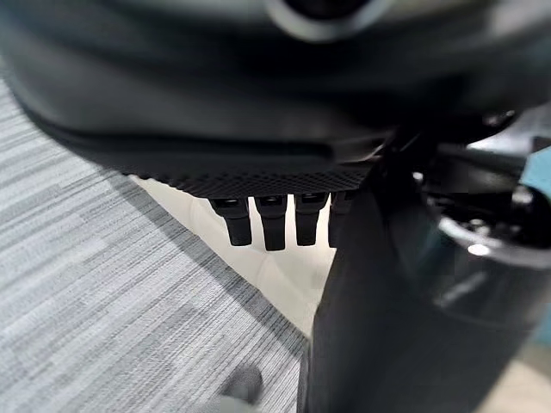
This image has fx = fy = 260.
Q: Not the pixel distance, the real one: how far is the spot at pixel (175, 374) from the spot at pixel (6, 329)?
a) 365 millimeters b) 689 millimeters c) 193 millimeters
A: a
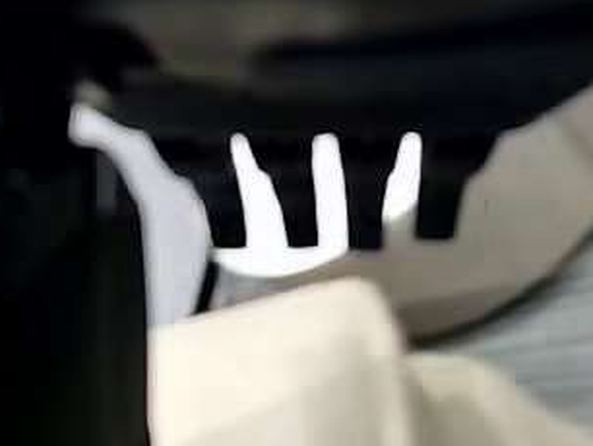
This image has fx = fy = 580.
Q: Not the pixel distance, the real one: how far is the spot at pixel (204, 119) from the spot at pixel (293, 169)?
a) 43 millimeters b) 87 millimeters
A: a
